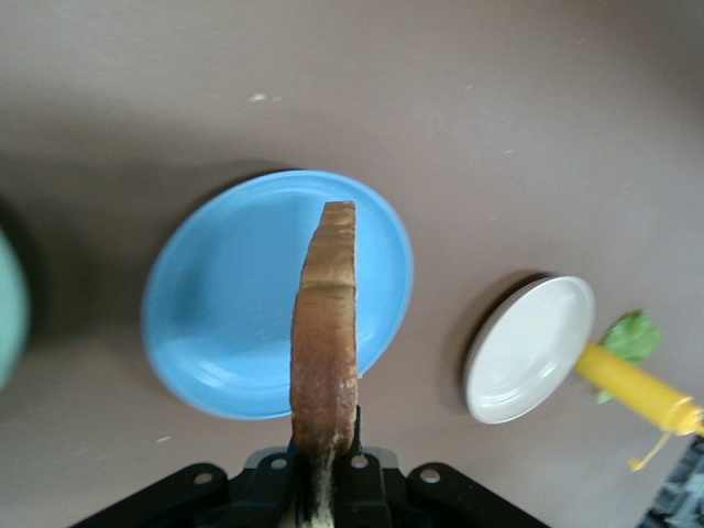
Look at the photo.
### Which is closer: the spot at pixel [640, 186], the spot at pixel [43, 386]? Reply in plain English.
I'd say the spot at pixel [43, 386].

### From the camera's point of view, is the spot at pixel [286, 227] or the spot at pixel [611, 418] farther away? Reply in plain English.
the spot at pixel [611, 418]

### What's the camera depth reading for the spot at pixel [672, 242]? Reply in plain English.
Around 62.6cm.

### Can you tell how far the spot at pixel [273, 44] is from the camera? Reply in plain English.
Maybe 26.0cm.

